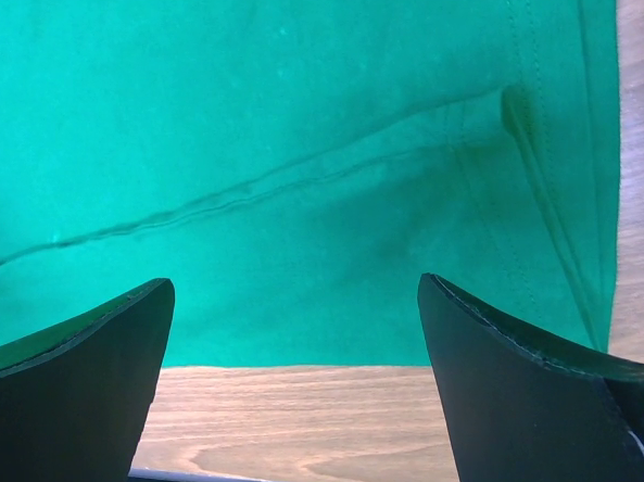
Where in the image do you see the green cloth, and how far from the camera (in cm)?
<287, 151>, 19.8cm
